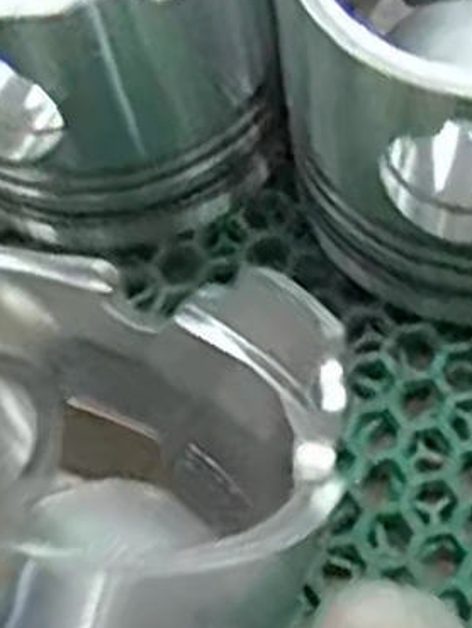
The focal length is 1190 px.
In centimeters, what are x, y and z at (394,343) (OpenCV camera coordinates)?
(3.6, 0.7, 26.6)

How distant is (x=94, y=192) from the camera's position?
27.5cm

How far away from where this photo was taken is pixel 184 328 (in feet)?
0.685

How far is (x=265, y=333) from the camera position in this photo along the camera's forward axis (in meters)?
0.201

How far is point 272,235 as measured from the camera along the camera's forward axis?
0.285 m

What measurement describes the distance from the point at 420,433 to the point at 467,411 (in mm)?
12

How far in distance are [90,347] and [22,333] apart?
1.2cm

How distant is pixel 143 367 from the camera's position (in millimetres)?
216

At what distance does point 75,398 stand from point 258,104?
87 millimetres

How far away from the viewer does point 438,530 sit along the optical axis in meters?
0.244

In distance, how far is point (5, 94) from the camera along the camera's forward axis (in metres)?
0.262

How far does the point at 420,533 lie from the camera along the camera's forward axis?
0.243 meters

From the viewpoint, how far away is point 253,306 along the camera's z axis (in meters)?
0.204

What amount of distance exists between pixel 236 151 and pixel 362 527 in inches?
3.53

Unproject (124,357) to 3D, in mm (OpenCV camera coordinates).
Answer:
(-20, 8, 216)

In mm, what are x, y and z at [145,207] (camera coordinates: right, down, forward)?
(-21, -24, 278)
